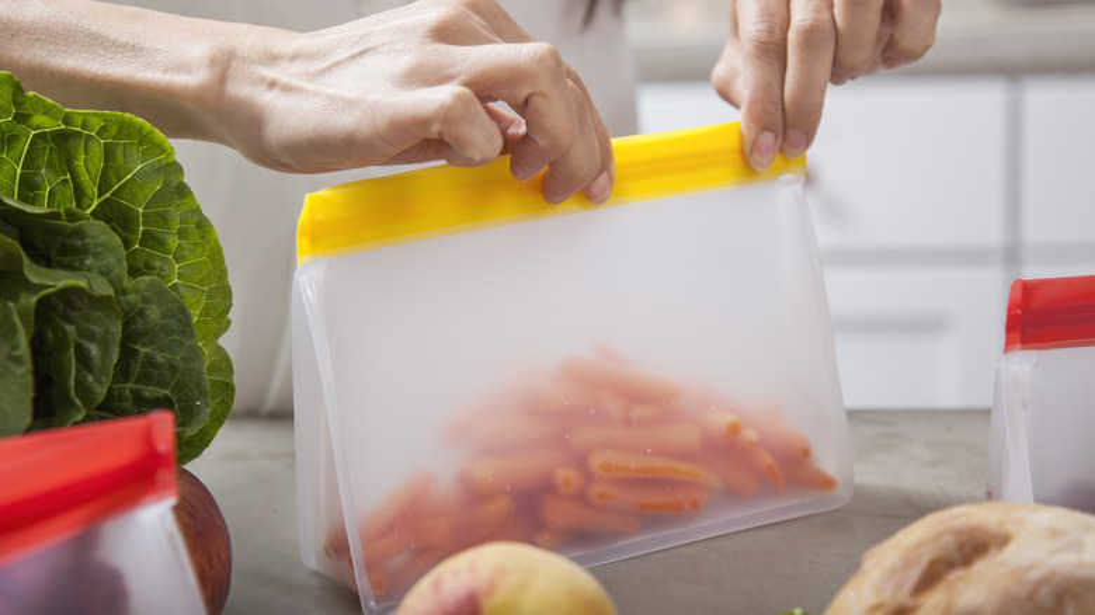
[INFO] range to the baby carrot at column 646, row 466: 0.588 meters
[INFO] camera-to-point column 134, row 23 distance: 0.609 meters
[INFO] the baby carrot at column 646, row 466 ↔ the pile of baby carrots at column 579, row 468 distance: 0.026 meters
[INFO] the pile of baby carrots z distance from camera: 0.582 meters
[INFO] point column 587, row 340 vs point column 271, row 354 closest: point column 587, row 340
[INFO] point column 805, row 277 z-depth: 0.623 meters
